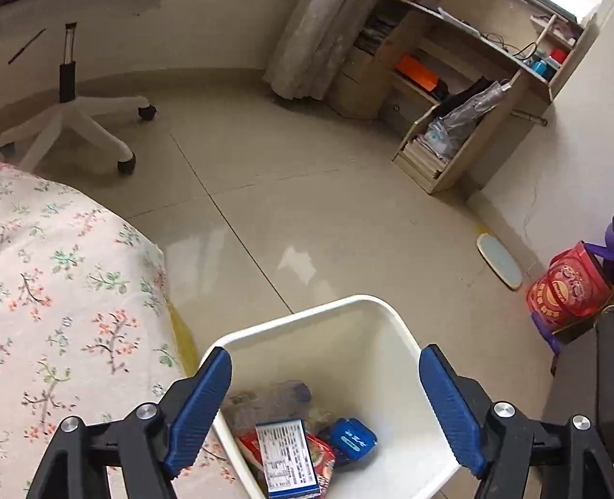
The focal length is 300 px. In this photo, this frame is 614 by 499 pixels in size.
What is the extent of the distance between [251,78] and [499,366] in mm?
1582

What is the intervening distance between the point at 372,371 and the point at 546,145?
4.220ft

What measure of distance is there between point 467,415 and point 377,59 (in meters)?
1.50

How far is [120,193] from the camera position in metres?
0.62

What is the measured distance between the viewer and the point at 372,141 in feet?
4.40

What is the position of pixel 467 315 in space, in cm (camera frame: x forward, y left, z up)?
(79.0, -48.9, -19.4)

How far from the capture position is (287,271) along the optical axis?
659 mm

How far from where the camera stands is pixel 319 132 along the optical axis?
46.33 inches

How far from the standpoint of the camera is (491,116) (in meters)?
0.91

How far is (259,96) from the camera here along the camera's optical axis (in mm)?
1230

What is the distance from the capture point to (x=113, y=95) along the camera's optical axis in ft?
2.97

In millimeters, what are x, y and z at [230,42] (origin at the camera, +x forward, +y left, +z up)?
(1070, 359, 941)

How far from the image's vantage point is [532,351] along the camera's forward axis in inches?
31.49

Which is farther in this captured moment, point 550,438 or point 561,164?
point 561,164

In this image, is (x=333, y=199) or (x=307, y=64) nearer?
(x=333, y=199)

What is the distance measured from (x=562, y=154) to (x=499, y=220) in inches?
18.57

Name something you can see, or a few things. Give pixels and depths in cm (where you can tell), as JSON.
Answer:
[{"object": "floral cloth", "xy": [44, 322]}, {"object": "white label", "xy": [286, 461]}, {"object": "clear plastic bottle", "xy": [265, 399]}, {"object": "white trash bin", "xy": [380, 308], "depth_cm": 32.0}, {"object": "small blue box", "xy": [354, 440], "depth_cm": 33.9}, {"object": "red noodle packet", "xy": [327, 457]}]

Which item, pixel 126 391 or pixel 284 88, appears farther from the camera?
pixel 284 88
